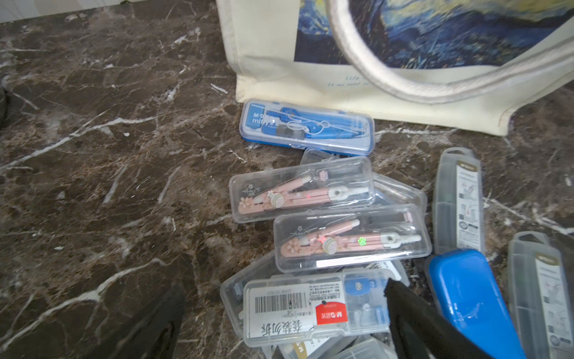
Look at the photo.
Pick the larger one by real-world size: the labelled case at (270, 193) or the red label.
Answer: labelled case
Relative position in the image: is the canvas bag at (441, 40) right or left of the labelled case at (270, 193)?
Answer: right
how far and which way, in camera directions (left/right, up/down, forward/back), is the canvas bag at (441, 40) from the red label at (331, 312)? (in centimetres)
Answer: 10.8 right, then 21.4 up, then 3.2 forward
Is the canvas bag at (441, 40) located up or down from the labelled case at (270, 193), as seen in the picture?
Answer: up
